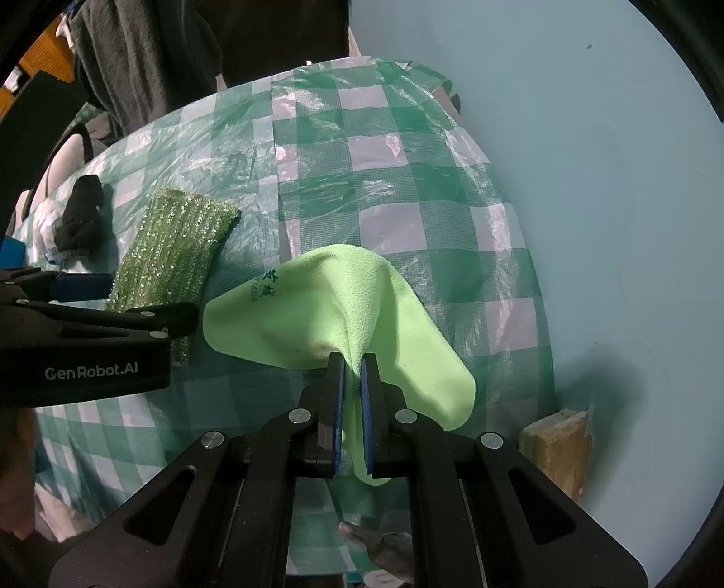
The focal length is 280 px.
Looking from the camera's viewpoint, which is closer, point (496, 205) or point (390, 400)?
point (390, 400)

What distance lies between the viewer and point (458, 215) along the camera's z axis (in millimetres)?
153

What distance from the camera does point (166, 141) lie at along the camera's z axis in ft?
0.580

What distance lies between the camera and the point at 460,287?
0.145 metres

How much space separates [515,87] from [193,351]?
25.5 cm

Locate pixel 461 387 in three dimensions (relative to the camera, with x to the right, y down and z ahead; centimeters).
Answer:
(5.5, 4.7, 12.6)

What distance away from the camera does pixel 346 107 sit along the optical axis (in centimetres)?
17.2

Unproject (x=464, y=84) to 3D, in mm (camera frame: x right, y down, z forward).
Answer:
(94, -171, 167)

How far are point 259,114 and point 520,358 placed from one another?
24.5 cm

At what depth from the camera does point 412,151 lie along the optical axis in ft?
0.533

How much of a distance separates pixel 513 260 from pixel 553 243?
0.028 meters

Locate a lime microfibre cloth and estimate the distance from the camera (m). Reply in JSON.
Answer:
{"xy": [326, 312], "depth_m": 0.130}

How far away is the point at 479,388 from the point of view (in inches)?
5.32

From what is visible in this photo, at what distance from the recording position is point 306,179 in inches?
6.36

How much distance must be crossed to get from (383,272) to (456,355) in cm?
5.6

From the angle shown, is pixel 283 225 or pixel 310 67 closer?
pixel 283 225

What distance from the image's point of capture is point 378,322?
4.94 inches

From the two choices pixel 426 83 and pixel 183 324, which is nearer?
pixel 183 324
